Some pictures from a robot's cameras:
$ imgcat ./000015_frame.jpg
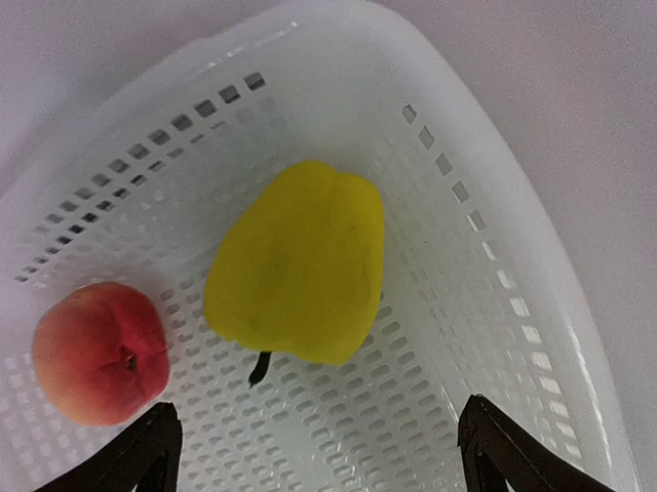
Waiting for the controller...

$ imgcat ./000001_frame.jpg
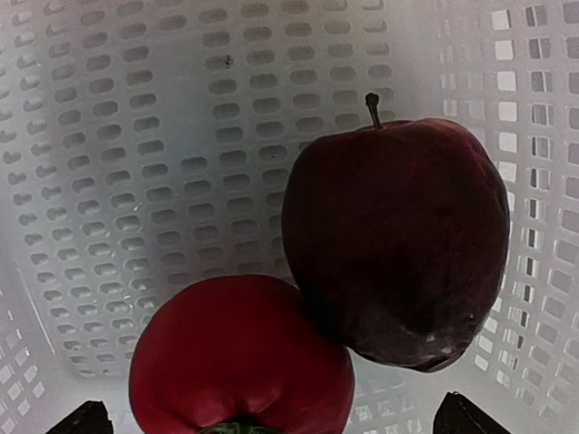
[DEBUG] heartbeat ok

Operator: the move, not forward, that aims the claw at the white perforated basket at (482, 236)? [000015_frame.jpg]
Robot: Right 5.2 cm, then up 4.5 cm.
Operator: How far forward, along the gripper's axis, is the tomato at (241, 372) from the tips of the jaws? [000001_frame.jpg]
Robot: 1.4 cm.
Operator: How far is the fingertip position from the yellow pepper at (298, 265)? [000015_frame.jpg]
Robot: 6.1 cm.
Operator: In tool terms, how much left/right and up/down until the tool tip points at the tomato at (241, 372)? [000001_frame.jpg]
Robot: Left 0.8 cm, then up 0.8 cm.
